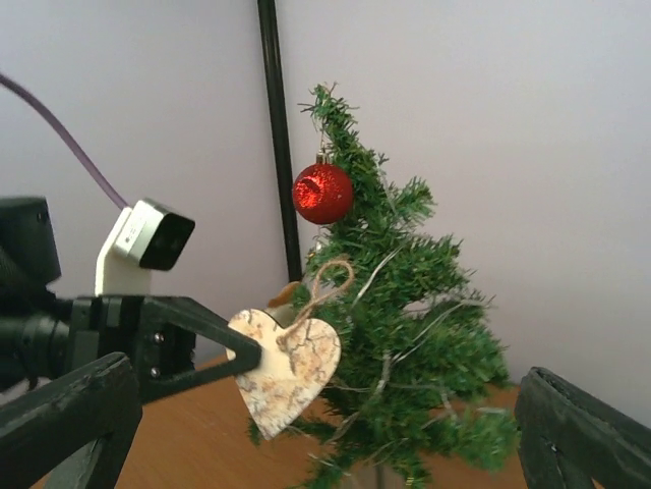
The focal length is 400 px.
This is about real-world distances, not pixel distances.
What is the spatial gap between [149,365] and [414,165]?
620 millimetres

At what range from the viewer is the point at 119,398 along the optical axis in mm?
89

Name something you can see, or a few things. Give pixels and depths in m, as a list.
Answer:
- ball (323,193): 0.301 m

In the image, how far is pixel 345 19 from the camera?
30.49 inches

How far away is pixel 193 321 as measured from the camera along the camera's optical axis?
0.816 feet

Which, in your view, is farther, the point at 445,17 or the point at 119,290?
the point at 445,17

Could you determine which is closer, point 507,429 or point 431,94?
point 507,429

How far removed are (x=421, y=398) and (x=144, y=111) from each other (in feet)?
2.293

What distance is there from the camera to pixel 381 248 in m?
0.339

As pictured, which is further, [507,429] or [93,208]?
[93,208]

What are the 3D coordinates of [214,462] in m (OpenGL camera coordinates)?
(-0.161, -0.317, -0.572)

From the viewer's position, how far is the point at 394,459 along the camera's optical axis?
32.3 cm

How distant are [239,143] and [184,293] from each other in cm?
35.7

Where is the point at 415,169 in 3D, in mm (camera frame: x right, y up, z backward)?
(171, 138, -753)

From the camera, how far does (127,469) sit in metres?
0.568

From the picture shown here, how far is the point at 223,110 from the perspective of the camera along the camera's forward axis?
865 millimetres

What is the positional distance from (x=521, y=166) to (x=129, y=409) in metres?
0.658

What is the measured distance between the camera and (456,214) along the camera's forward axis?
0.720m
